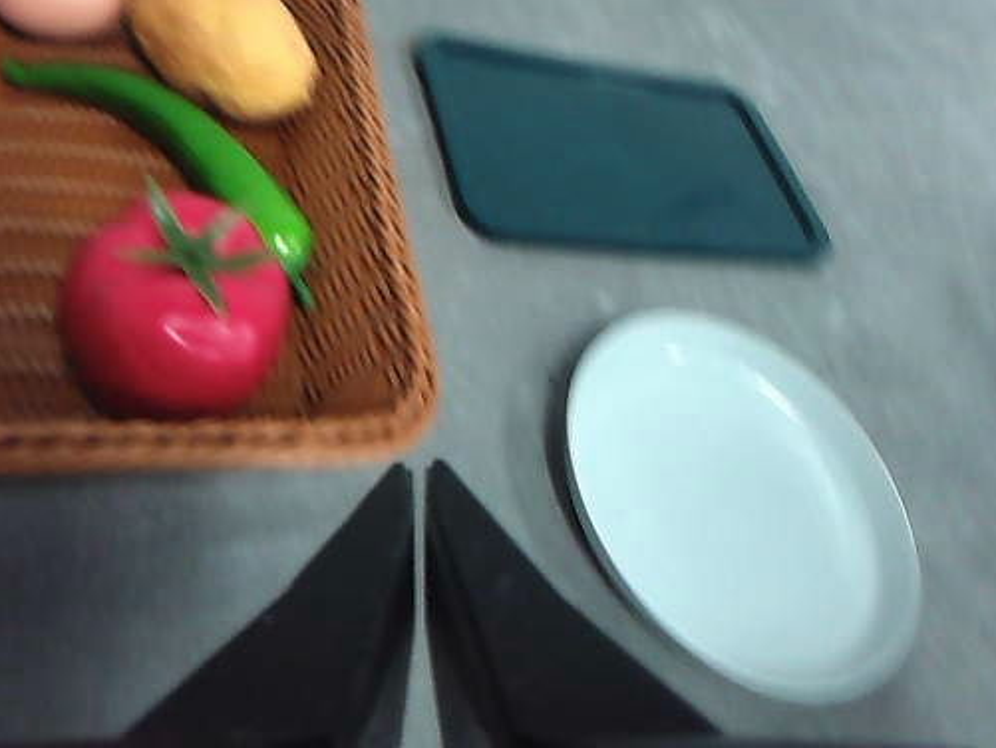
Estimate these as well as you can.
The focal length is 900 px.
Question: Guess how far the tomato is from the lens.
A) 0.598m
B) 0.287m
C) 1.245m
D) 0.138m
Answer: B)

Question: how much do we translate the arm in the plane perpendicular to the gripper's axis to target the plate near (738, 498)
A) left: 0.151m; up: 0.182m
B) right: 0.151m; down: 0.182m
C) left: 0.151m; down: 0.182m
D) right: 0.151m; up: 0.182m
Answer: B)

Question: Sideways, where's the basket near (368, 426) compared to the fingertips?
Answer: Left: 0.019m

Question: Could you tell me the side and height adjustment to line the gripper up with the orange fruit?
A) left: 0.088m; up: 0.032m
B) right: 0.088m; up: 0.032m
C) right: 0.088m; down: 0.032m
D) left: 0.088m; down: 0.032m
Answer: A)

Question: Compute the distance along the gripper's forward axis from the finger tips to the basket.
A) 0.089m
B) 0.164m
C) 0.303m
D) 0.560m
Answer: B)

Question: Suppose you drive the end effector forward by 0.1m. Would you still come up short of the green pepper?
A) No
B) Yes
Answer: B)

Question: Where does the green pepper sit laterally compared with the fingertips?
A) left: 0.110m
B) right: 0.110m
Answer: A)

